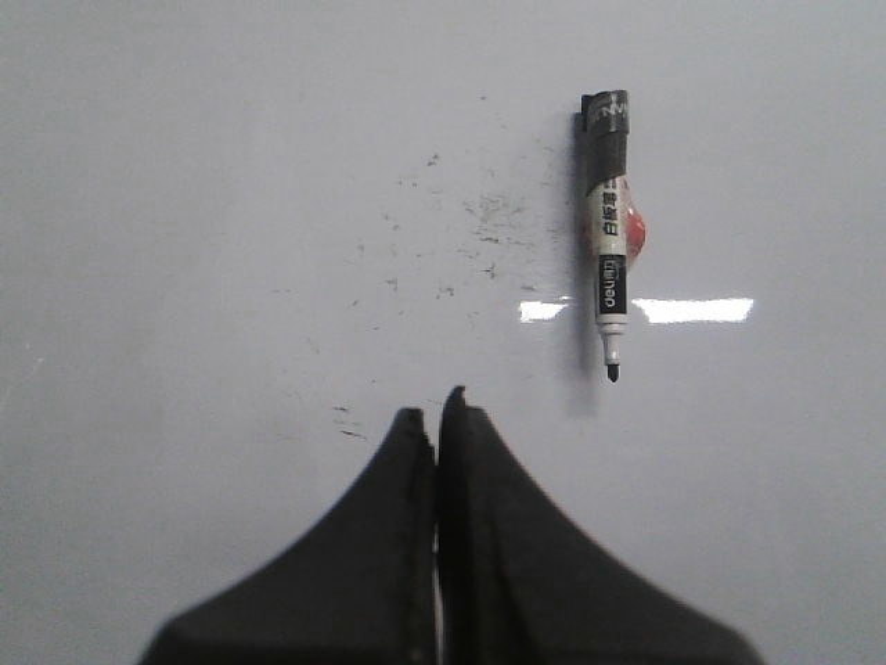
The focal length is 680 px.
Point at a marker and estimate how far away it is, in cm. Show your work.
Pixel: (604, 110)
Endpoints: (604, 92), (608, 377)
Size in pixels = sqrt((608 - 604)**2 + (377 - 92)**2) = 285 px
Real size ~ 13.7 cm
Depth = focal length * real size / size in pixels = 680 * 13.7 / 285 = 32.7 cm
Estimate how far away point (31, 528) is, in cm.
36.6
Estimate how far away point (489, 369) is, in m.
0.353
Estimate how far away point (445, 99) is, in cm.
35.5
